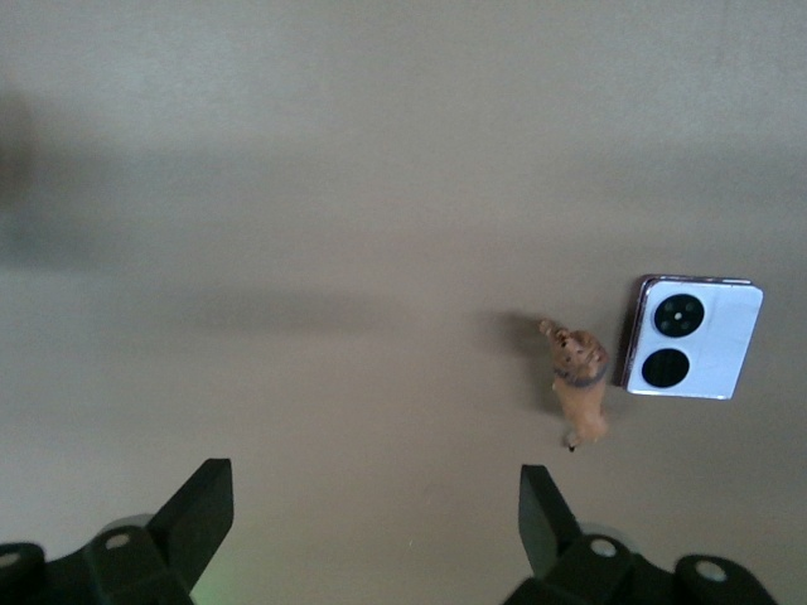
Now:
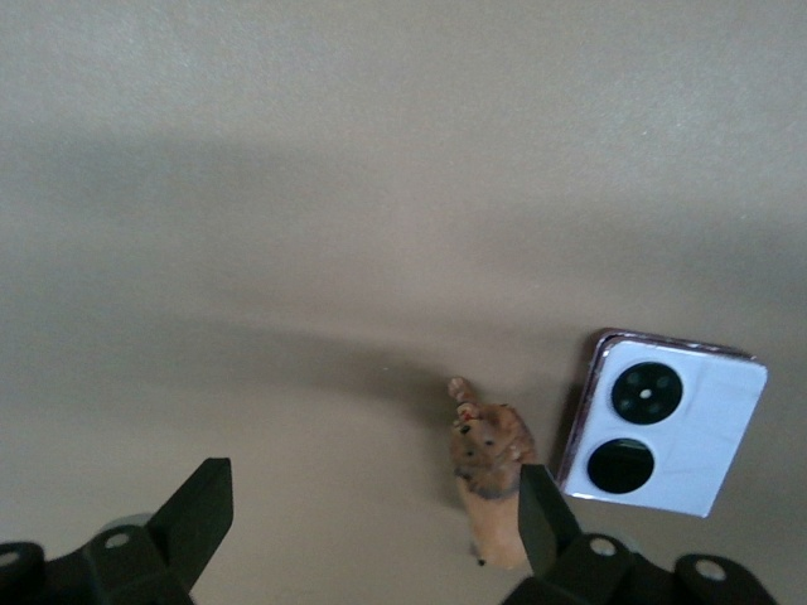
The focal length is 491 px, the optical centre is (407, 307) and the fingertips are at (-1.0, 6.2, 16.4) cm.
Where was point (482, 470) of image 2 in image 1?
[577, 368]
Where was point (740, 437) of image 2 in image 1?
[749, 340]
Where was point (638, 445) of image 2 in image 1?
[676, 352]
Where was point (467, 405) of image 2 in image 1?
[562, 330]
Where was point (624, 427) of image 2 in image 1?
[665, 341]
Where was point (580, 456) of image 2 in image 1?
[636, 364]
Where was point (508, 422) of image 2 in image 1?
[588, 340]
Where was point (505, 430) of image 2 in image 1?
[587, 344]
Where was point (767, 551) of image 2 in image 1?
[780, 419]
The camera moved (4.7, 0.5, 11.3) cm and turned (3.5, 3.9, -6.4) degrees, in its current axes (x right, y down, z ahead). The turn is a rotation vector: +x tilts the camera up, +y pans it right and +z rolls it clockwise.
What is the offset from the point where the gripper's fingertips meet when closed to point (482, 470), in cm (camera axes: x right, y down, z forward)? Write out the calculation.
In image 1: (577, 368)
Lens distortion: small
Without the rotation = (577, 368) rotated by (-3.5, -3.9, 6.4) degrees = (533, 414)
Parallax in y = 414 - 470 = -56 px
Pixels from centre = 414 - 307 = 107 px
Depth = (focal length * move down - pixels from centre * move ahead) / parallax = (491 * 0.5 - 107 * 11.3) / (-56) = (245.5 - 1209.1) / (-56) = -963.6 / (-56) = 17.2 cm
Right of the camera = (x - centre x) * depth / focal length = (482 - 407) * 17.2 / 491 = 2.6 cm
Down from the camera = (y - centre y) * depth / focal length = (470 - 307) * 17.2 / 491 = 5.7 cm
Offset = (right, down, depth) - fingertips = (2.6, 5.7, 17.2) - (-1.0, 6.2, 16.4) = (3.6, -0.5, 0.8) cm
If I closed now, would that point be between the fingertips? maybe
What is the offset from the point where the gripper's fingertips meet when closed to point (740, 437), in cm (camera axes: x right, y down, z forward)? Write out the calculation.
In image 1: (749, 340)
Lens distortion: small
Without the rotation = (749, 340) rotated by (-3.5, -3.9, 6.4) degrees = (697, 403)
Parallax in x = 697 - 740 = -43 px
Pixels from centre = 697 - 407 = 290 px
Depth = (focal length * move right - pixels from centre * move ahead) / parallax = (491 * 4.7 - 290 * 11.3) / (-43) = (2307.7 - 3277) / (-43) = -969.3 / (-43) = 22.5 cm
Right of the camera ~ 15.5 cm
Down from the camera ~ 6.1 cm
Offset = (right, down, depth) - fingertips = (15.5, 6.1, 22.5) - (-1.0, 6.2, 16.4) = (16.5, -0.1, 6.1) cm
If I closed now, would that point be between the fingertips? no
